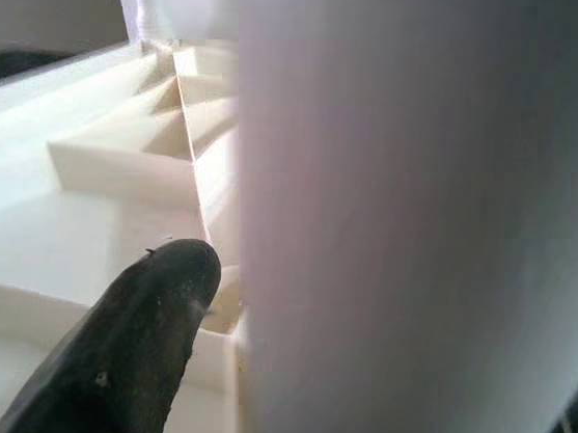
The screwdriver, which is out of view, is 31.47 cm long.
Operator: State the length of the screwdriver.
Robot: The screwdriver is 31.47 cm long.
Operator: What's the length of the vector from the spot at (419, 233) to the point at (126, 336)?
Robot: Just about 4.6 centimeters.
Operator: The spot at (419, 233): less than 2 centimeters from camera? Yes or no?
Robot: no
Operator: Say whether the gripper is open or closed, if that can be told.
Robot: Can't tell from this view
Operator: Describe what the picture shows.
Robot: A black, rounded gripper finger reaches in front of a white tray split into compartments, while a large, blurry pale surface fills the right side of the view.
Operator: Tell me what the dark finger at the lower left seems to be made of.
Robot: It seems to be made of black rubber or a similar soft plastic.
